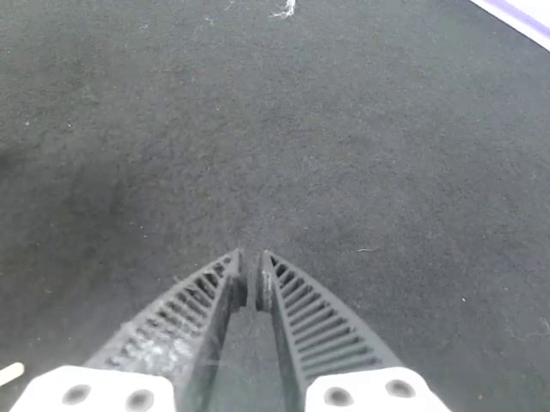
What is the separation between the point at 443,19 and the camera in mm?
257

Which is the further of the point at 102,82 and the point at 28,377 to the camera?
the point at 102,82

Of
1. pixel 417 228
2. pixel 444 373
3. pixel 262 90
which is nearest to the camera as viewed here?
pixel 444 373

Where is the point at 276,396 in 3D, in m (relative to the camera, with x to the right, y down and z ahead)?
(0.002, 0.080, 0.160)

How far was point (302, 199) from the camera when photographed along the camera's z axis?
0.20 m

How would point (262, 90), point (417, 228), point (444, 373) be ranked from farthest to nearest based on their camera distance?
1. point (262, 90)
2. point (417, 228)
3. point (444, 373)

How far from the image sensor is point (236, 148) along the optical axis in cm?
22.0

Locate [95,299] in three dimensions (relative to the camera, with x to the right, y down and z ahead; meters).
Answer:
(-0.082, 0.046, 0.184)

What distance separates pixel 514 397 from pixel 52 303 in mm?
203

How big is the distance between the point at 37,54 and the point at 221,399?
0.839 feet

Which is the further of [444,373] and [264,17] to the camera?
[264,17]

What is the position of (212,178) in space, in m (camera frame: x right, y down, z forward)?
(-0.031, -0.012, 0.211)

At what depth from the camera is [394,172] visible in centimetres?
20.4

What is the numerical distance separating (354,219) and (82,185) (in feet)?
0.48

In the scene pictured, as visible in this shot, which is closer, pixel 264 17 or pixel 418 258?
pixel 418 258

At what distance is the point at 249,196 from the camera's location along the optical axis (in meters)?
0.20

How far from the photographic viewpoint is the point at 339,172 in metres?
0.21

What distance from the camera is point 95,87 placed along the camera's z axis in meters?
0.25

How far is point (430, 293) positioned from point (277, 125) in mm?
120

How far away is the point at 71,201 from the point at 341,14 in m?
0.21

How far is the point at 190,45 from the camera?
0.864ft

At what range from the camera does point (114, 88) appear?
0.817ft

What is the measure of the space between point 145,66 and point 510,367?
0.26 metres
